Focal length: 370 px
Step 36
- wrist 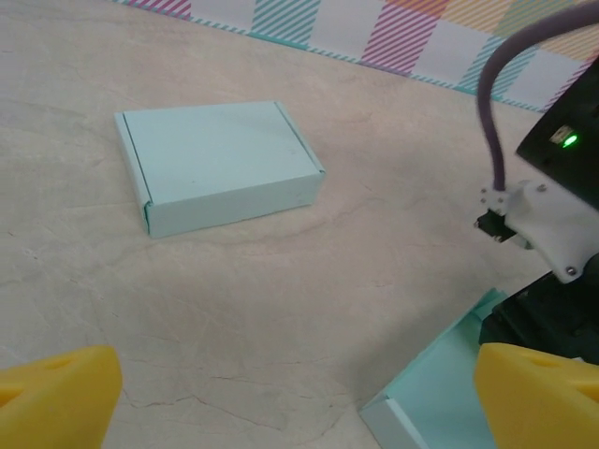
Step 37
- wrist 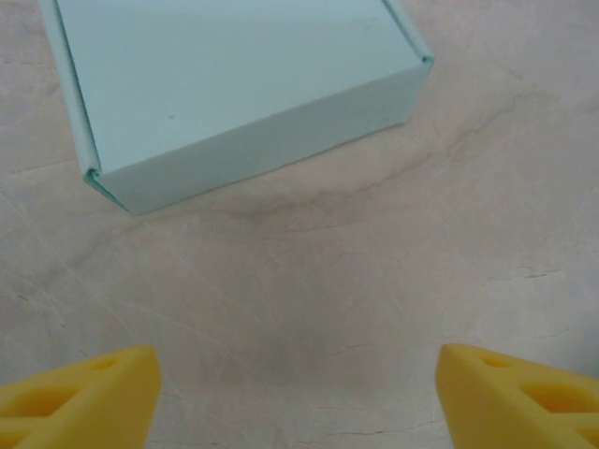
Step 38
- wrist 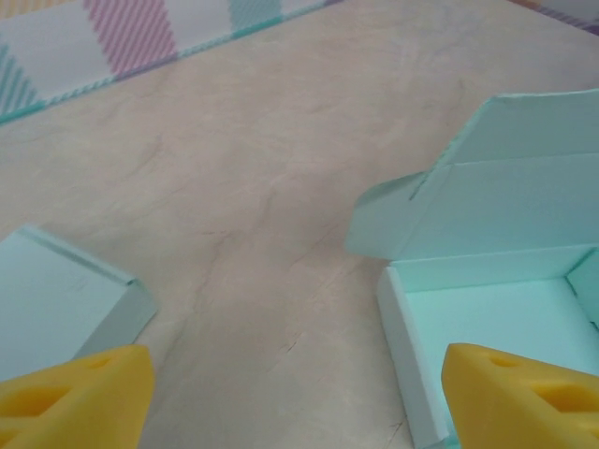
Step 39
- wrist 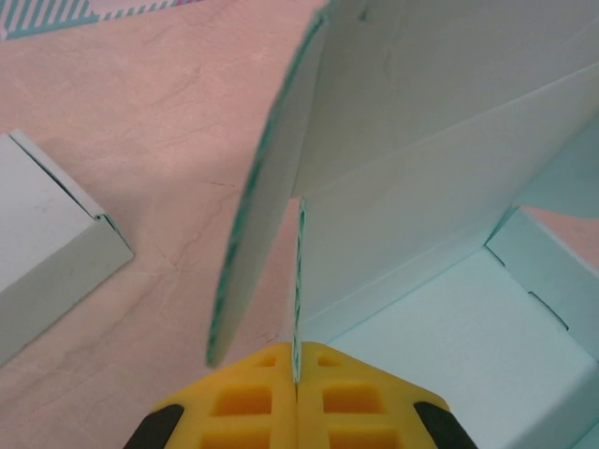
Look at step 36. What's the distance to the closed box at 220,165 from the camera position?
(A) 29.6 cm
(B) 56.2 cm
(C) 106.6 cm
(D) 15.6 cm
A
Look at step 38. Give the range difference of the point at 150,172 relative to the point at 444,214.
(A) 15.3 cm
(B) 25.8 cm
A
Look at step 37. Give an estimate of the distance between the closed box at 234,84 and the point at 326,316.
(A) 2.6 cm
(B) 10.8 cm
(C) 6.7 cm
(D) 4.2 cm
B
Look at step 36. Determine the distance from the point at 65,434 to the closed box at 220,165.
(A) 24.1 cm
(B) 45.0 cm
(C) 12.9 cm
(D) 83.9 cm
A
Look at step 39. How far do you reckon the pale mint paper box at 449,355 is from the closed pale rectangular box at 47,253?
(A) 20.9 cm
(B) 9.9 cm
A
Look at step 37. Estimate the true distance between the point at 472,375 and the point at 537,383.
1.1 cm
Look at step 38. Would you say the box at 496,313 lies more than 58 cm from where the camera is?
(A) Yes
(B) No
B
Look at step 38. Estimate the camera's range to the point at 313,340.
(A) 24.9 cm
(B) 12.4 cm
A
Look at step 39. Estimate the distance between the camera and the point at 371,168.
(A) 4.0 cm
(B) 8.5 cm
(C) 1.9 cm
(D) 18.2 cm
B
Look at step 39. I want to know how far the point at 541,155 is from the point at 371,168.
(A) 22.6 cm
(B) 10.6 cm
B
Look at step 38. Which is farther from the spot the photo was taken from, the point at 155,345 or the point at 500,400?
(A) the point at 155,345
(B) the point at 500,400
A
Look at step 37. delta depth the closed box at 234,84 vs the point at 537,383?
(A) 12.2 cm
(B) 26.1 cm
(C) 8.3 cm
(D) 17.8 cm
C
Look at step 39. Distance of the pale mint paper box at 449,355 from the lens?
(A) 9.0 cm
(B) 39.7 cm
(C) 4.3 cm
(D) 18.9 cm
D
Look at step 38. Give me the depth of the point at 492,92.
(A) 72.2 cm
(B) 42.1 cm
B
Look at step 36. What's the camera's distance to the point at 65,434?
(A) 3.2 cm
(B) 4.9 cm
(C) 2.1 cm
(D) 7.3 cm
D
